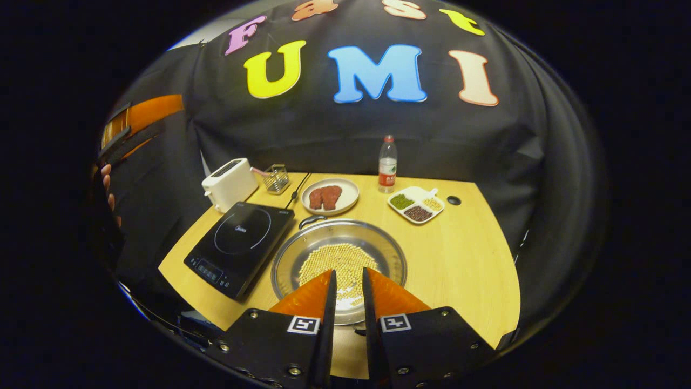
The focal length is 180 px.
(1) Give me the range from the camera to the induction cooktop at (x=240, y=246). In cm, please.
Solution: 37cm
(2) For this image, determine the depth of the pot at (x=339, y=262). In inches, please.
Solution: 15in
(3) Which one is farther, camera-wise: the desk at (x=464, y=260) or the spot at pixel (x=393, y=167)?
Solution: The spot at pixel (x=393, y=167)
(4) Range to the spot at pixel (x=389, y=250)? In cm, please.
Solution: 36cm
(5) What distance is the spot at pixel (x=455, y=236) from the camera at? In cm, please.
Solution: 40cm
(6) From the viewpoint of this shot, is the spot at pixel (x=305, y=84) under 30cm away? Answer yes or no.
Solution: No
